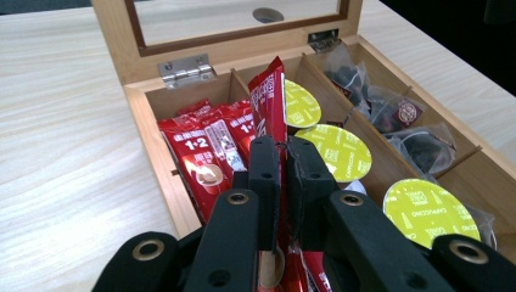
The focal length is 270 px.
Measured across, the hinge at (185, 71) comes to 1.8 centimeters.
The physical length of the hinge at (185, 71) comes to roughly 3.8 centimeters.
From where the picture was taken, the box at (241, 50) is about 21.3 centimeters away.
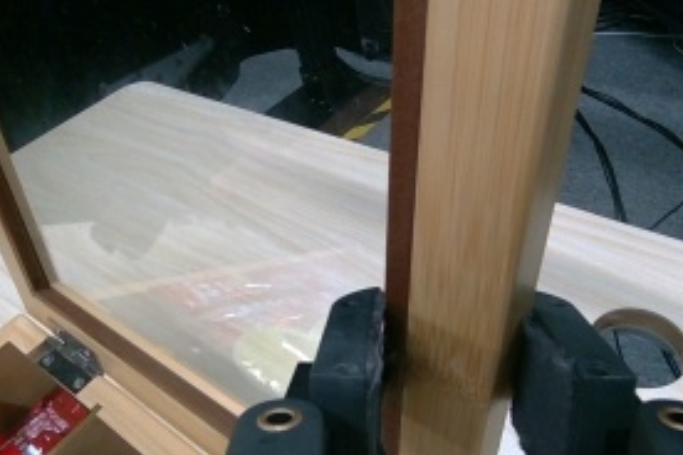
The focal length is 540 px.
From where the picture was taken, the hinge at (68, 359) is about 22.7 centimeters away.
